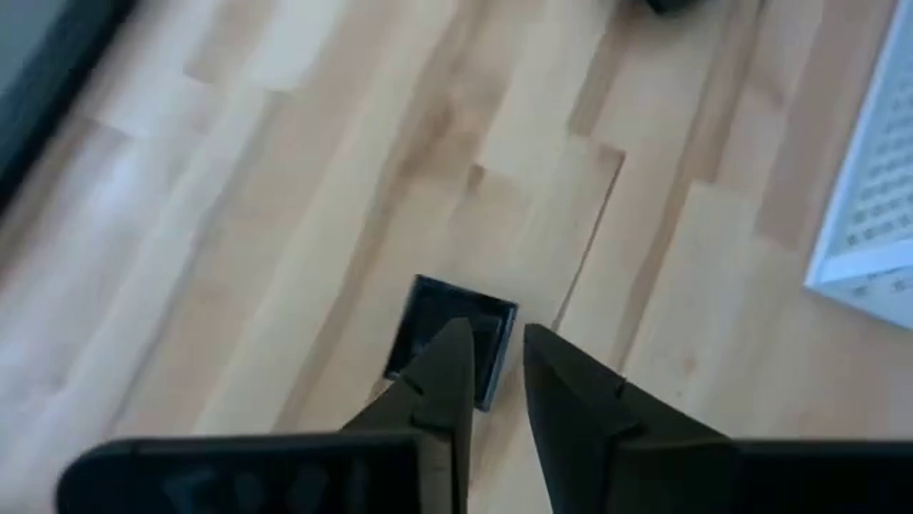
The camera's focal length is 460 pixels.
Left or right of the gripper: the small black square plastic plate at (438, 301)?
left
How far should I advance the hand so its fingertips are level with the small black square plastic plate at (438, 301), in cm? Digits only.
14.9
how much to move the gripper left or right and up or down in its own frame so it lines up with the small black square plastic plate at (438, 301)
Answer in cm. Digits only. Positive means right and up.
[-2.3, -5.9]
